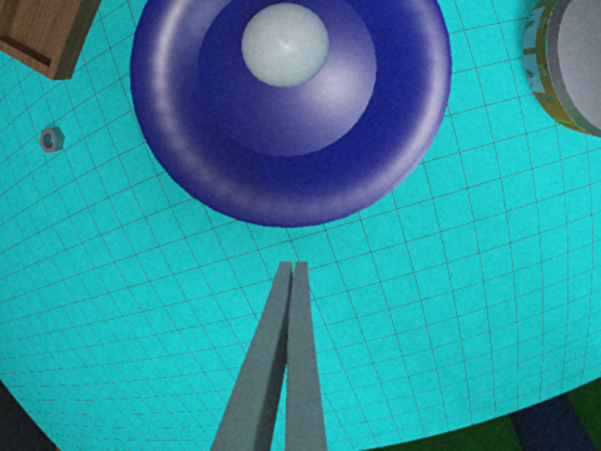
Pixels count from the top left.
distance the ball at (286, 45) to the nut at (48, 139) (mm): 181
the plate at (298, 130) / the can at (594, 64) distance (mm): 157
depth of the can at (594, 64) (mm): 125
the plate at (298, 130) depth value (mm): 187
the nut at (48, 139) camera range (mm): 206
